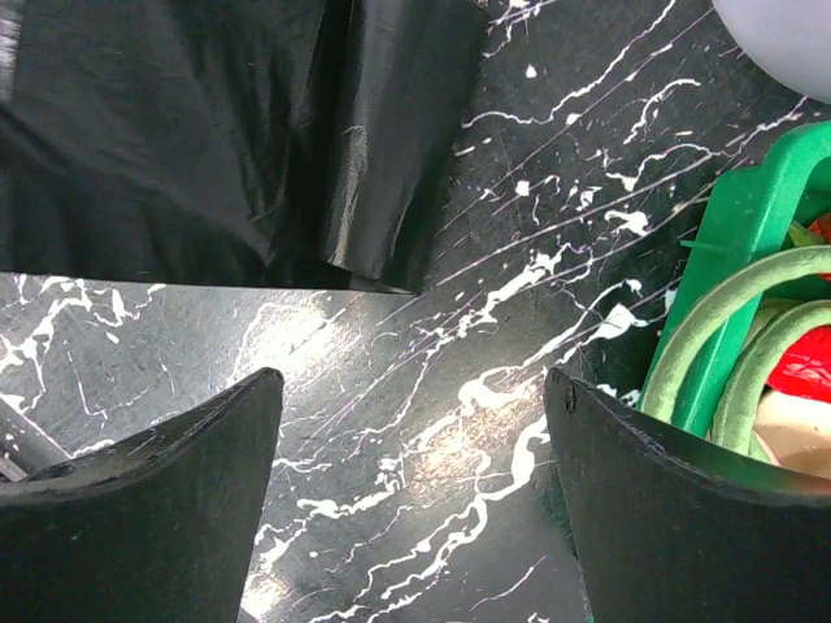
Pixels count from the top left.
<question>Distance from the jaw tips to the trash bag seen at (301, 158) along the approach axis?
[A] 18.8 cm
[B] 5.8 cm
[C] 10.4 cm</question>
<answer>C</answer>
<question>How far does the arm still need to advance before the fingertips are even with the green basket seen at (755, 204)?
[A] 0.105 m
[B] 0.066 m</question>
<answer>B</answer>
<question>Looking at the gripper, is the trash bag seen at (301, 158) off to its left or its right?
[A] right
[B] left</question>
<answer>B</answer>
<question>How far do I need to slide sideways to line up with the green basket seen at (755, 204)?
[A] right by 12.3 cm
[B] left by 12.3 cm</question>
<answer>A</answer>
